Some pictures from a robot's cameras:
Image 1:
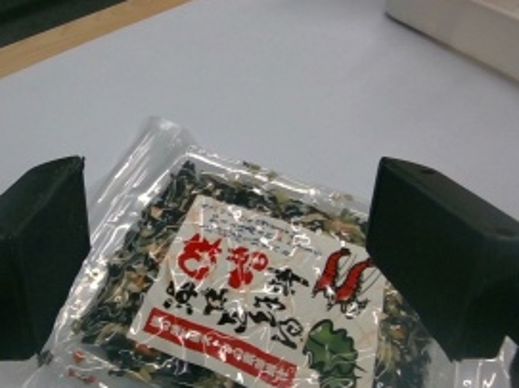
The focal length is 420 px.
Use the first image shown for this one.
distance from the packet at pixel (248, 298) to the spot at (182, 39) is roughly 27.2 cm
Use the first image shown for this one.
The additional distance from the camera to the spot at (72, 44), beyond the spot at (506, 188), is 6.5 cm.
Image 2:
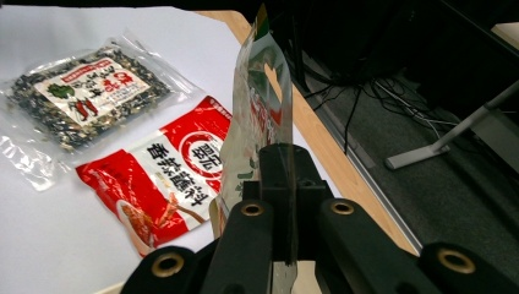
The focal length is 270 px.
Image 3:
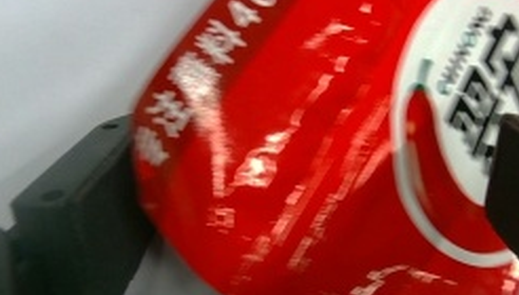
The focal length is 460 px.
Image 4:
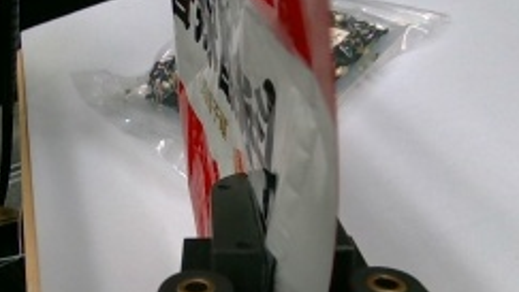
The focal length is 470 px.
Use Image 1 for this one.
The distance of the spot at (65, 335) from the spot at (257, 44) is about 30.3 cm.
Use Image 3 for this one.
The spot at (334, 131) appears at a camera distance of 9.8 cm.
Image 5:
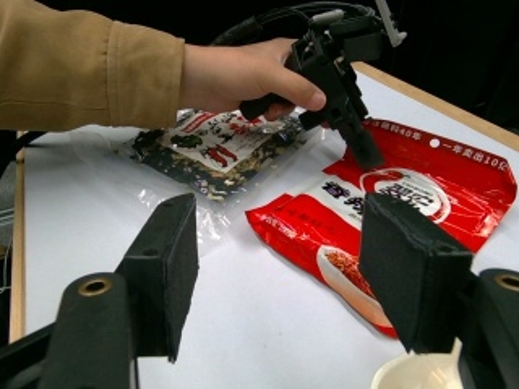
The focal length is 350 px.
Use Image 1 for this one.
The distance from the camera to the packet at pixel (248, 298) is 22.0 cm.
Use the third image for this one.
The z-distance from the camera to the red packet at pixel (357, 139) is 10.0 cm.
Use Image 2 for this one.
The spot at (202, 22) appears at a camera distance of 59.7 cm.
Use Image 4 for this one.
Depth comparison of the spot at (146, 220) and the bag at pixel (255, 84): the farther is the spot at (146, 220).
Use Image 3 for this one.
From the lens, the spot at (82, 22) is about 11.3 cm away.
